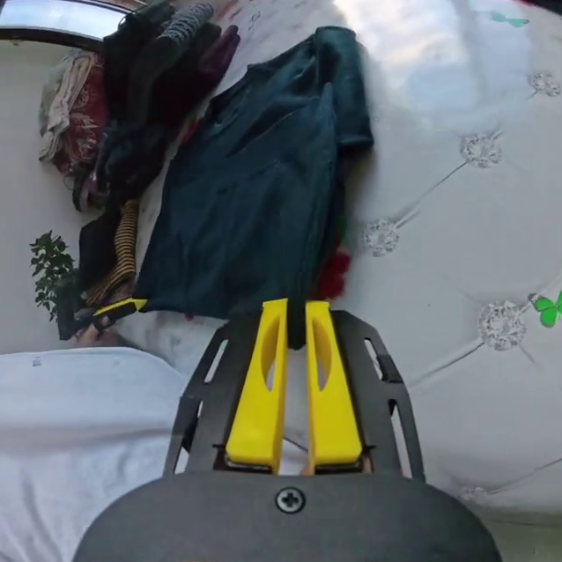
nearer item, the point at <357, 210> vs the point at <226, 493> ... the point at <226, 493>
the point at <406, 349> observed depth ... 21.4 cm
distance camera to the point at <87, 268> ... 87.2 cm
measured depth of the point at <129, 326> ... 87.3 cm
nearest pick (the point at <307, 527>, the point at <359, 244>) ... the point at <307, 527>
